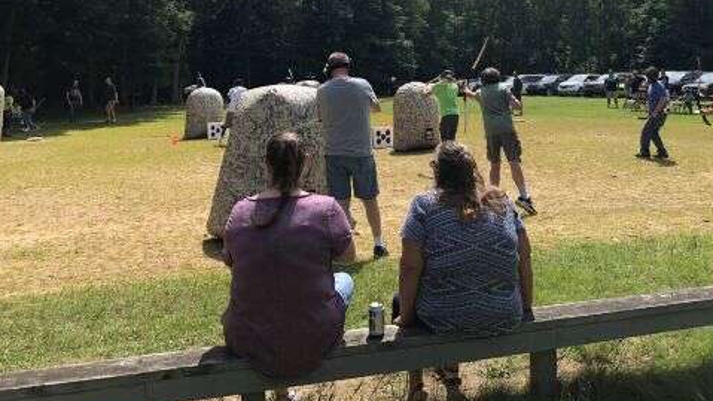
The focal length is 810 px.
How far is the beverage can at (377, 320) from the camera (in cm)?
399.4
